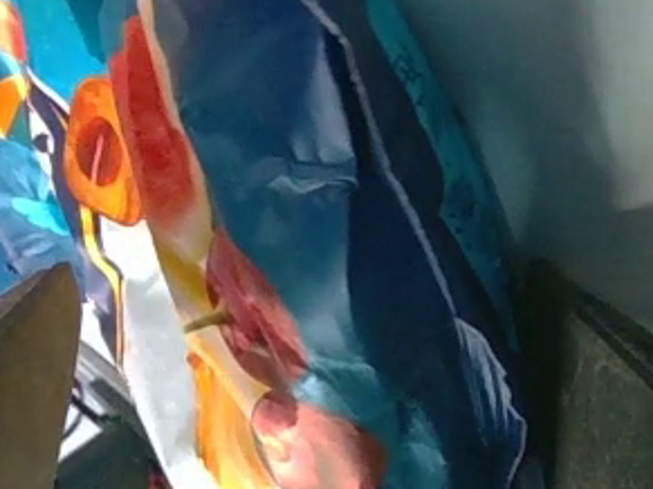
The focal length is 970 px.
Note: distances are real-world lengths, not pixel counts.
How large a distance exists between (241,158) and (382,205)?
0.056ft

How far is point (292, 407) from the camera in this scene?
0.119 m

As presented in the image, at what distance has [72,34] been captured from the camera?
149mm

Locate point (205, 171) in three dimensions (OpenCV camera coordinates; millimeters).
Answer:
(-14, -8, 111)

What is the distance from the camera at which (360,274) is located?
0.111m

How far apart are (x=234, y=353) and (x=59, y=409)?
0.103 ft

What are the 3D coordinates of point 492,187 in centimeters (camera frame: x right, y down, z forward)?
(2.4, -0.8, 14.1)

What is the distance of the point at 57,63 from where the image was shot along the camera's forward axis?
6.01 inches

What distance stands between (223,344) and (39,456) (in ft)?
0.093

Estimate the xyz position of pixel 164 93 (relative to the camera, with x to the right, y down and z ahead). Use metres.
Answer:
(-0.019, -0.018, 0.112)

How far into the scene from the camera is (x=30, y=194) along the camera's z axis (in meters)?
0.179

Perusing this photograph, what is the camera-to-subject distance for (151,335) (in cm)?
14.2

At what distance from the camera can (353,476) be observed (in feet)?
0.390

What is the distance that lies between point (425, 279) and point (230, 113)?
0.030 m

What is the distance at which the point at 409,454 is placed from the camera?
0.117 metres

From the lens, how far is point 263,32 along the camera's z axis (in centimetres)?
10.9

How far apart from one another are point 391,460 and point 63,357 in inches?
2.04

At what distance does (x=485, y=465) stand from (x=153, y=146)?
5.7cm
